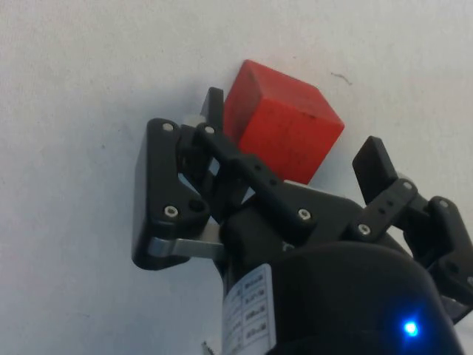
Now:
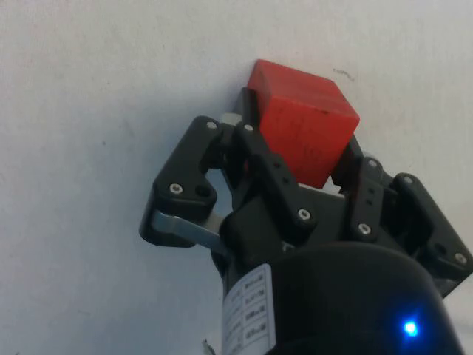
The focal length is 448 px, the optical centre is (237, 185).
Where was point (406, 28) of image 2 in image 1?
[401, 33]
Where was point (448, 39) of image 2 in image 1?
[442, 43]
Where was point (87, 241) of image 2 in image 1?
[86, 243]
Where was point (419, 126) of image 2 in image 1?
[414, 129]
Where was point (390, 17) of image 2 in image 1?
[385, 22]
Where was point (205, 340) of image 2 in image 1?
[204, 342]
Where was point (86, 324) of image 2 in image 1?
[86, 325]
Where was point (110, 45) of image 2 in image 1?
[109, 50]
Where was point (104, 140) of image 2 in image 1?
[103, 143]
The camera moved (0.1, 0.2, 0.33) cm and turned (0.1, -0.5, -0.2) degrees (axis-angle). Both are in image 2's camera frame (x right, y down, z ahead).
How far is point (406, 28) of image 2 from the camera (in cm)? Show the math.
In image 1: (401, 33)
Lens distortion: small
With the camera's turn undone = (401, 33) rotated by (-0.1, 0.5, 0.2) degrees = (406, 34)
Shift in y = 34 − 28 = 6 px, too small to triangulate
Depth by eye ≈ 25.5 cm
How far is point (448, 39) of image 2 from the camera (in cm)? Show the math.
In image 1: (442, 43)
Lens distortion: small
With the camera's turn undone = (442, 43) rotated by (-0.1, 0.5, 0.2) degrees = (447, 44)
Shift in y = 44 − 39 = 5 px, too small to triangulate
Depth by eye ≈ 26.3 cm
